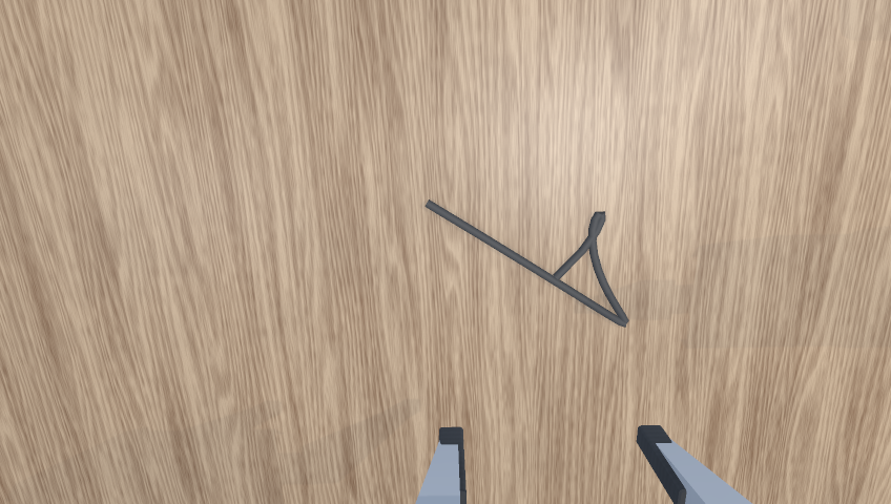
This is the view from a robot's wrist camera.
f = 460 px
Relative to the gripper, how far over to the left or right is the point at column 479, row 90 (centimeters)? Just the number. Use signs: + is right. -2.0
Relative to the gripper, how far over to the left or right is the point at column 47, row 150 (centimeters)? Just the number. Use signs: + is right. -24.3
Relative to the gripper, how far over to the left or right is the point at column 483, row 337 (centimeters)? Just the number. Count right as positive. -1.5
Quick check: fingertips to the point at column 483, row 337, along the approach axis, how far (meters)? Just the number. 0.107
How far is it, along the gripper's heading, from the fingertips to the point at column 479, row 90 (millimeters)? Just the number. 106
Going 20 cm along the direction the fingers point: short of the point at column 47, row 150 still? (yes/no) no
